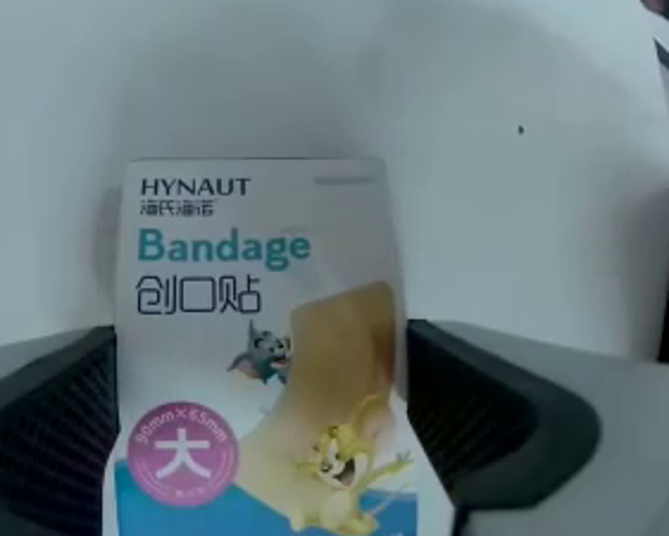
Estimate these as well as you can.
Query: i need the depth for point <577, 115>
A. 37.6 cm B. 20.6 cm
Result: B
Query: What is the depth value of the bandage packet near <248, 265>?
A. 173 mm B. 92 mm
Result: B
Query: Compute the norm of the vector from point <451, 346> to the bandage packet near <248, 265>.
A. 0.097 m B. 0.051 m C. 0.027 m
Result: B
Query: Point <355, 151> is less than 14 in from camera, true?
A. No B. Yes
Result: B
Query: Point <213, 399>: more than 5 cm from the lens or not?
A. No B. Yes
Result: B
